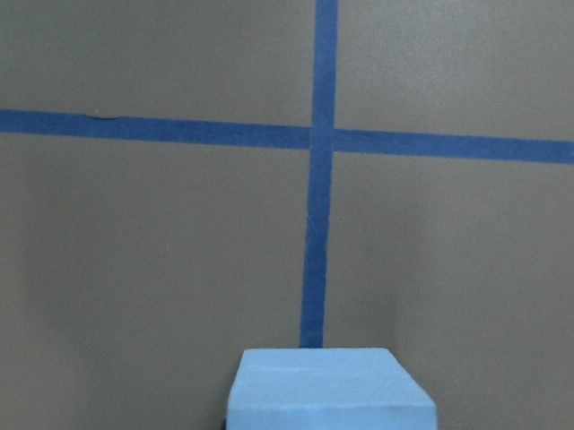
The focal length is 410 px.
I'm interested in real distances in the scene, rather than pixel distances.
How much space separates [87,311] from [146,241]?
3.8cm

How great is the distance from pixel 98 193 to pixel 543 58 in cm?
20.1

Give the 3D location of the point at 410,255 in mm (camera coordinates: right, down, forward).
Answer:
(52, 18, 176)

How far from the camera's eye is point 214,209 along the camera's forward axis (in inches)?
6.94

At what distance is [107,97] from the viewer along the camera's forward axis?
0.178m

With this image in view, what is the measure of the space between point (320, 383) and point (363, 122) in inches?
4.21

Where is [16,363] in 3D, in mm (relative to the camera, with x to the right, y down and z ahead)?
(-114, 63, 173)

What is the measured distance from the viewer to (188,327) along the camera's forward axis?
0.174 meters

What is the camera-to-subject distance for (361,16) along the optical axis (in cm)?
18.0

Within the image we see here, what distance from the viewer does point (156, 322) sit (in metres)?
0.174

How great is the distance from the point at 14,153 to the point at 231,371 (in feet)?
0.430

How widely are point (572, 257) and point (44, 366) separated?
0.750ft

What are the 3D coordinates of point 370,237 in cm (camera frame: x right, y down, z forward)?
(3.6, 1.0, 17.6)

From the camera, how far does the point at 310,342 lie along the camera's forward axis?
0.571 feet

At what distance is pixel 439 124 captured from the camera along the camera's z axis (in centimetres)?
17.9

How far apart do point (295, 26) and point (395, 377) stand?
146 millimetres

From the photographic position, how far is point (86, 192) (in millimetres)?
176

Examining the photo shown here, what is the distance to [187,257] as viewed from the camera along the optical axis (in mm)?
175
